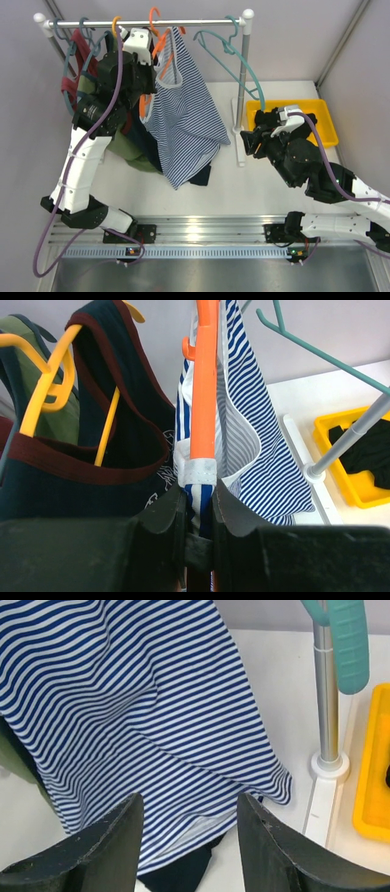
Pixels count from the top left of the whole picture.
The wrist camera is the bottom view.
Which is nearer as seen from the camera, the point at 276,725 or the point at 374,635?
the point at 276,725

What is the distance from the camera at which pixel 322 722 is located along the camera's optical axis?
0.440 meters

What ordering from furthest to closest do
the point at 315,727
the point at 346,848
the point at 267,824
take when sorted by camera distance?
the point at 315,727, the point at 346,848, the point at 267,824

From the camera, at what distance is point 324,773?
0.515 meters

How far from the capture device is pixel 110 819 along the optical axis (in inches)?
4.29

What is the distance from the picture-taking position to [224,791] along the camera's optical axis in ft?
1.637

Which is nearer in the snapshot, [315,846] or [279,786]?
[315,846]

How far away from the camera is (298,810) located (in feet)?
1.705

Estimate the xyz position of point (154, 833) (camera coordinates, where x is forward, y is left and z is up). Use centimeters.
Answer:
(49.6, 5.8, -12.5)

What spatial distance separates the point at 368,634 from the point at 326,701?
14.87 inches

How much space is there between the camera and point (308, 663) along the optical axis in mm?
678

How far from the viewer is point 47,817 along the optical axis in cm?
63.5

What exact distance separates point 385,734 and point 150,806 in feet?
1.259

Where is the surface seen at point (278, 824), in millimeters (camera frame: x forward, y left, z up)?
(106, -26, -24)

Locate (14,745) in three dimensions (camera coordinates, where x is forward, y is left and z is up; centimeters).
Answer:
(48.0, 24.9, 0.1)

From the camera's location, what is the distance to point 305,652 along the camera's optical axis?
0.696 metres

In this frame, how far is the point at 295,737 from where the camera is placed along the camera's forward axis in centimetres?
59.2

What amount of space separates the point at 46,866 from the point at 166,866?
457 millimetres

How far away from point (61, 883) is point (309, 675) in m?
0.666

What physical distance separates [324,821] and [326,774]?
0.072 metres

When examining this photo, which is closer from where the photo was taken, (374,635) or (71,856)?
(71,856)

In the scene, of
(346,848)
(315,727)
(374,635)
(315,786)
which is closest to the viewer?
(346,848)

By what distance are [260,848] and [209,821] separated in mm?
420
